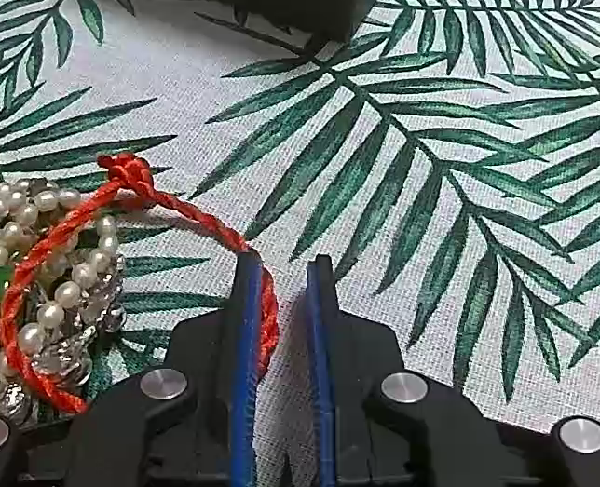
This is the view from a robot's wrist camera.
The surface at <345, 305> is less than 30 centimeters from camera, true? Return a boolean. true
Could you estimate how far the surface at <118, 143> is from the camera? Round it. 15 centimeters
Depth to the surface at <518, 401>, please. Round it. 12 centimeters
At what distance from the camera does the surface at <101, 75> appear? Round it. 17 centimeters
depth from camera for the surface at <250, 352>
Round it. 9 centimeters
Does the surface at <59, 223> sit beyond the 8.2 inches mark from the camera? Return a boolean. false
